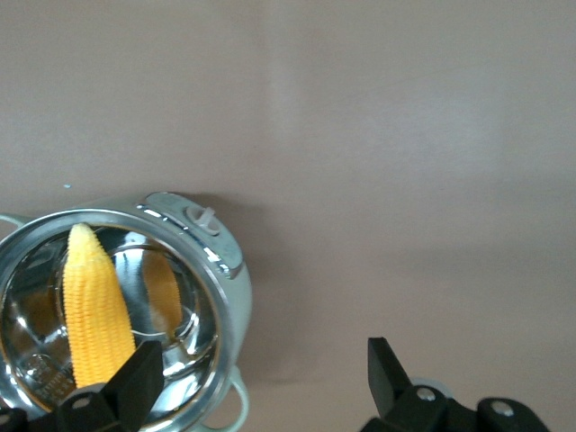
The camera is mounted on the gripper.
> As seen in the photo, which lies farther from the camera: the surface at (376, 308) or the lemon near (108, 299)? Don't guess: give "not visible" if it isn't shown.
not visible
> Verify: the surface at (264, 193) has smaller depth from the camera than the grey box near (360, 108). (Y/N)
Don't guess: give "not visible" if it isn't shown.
not visible
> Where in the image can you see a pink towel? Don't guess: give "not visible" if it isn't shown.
not visible
